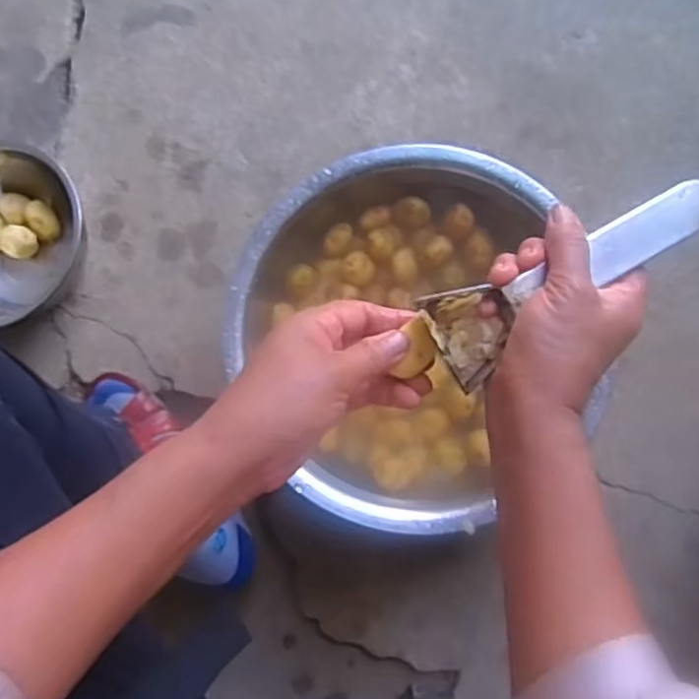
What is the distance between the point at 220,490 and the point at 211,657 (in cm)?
14.1

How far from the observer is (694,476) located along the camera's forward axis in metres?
0.69

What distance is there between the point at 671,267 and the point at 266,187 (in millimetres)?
435

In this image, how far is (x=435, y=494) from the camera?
0.64 m

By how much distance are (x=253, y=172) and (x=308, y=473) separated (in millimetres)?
342

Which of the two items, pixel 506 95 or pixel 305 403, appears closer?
pixel 305 403

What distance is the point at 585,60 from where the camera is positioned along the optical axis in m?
0.77

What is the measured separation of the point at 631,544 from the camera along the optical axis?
0.69m

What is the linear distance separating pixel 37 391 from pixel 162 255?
360 mm

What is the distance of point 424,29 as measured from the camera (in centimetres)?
77.2

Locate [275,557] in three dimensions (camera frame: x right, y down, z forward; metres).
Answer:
(-0.074, 0.208, 0.692)

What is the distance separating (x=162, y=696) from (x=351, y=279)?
406 millimetres

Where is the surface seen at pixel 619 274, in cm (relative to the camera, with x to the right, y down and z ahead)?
(15.9, -4.4, 40.1)

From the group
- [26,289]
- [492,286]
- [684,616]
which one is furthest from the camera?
[26,289]

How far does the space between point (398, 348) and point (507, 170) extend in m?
0.31

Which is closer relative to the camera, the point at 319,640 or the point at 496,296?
the point at 496,296

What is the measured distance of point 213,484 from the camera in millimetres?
331

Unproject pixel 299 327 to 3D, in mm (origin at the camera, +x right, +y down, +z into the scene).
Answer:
(-26, -12, 364)

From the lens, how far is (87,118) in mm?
770

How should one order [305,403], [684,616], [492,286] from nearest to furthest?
[305,403]
[492,286]
[684,616]

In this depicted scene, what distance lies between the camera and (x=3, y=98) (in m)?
0.78

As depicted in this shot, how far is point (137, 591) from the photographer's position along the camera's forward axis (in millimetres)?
319

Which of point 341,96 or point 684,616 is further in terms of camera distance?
point 341,96
